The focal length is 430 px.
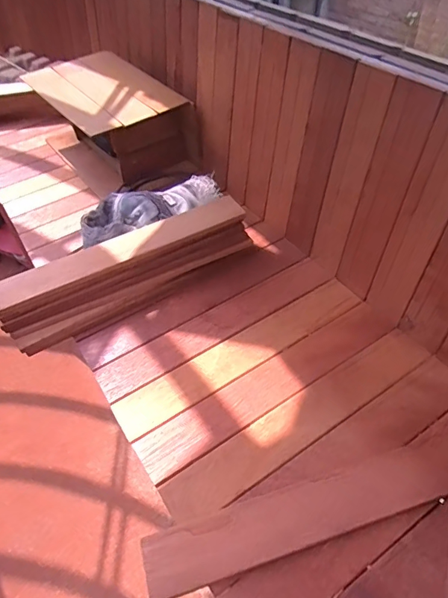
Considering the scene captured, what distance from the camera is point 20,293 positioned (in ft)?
2.087

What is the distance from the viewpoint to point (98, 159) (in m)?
1.010

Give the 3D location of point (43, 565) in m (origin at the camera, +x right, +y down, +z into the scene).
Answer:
(-0.501, 0.739, 1.195)

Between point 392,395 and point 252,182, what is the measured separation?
0.484 meters

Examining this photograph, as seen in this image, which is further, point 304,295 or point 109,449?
point 109,449

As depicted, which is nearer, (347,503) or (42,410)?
(347,503)

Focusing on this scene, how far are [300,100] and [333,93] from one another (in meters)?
0.076

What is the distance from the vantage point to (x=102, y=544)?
121.8 centimetres

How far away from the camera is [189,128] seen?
95.7 centimetres

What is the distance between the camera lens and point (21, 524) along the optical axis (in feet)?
4.160

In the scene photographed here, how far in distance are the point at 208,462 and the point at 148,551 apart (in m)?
0.118

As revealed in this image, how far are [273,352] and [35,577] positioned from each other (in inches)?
41.06

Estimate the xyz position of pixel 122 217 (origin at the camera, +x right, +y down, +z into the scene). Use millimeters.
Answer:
(-192, -153, 812)

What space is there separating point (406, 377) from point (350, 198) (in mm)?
277

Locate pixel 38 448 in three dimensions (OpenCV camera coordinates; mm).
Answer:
(-618, 496, 1431)

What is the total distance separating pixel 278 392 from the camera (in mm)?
596

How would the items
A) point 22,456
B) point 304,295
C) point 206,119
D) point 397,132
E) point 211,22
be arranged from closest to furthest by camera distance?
point 397,132 < point 304,295 < point 211,22 < point 206,119 < point 22,456

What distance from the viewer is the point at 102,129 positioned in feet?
2.750

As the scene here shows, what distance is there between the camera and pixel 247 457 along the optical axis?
0.537 m

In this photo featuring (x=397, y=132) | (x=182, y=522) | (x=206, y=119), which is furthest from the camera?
(x=206, y=119)

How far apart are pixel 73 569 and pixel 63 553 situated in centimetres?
5.5

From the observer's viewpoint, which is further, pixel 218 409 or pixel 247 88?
pixel 247 88

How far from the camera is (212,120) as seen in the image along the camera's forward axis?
2.918 ft
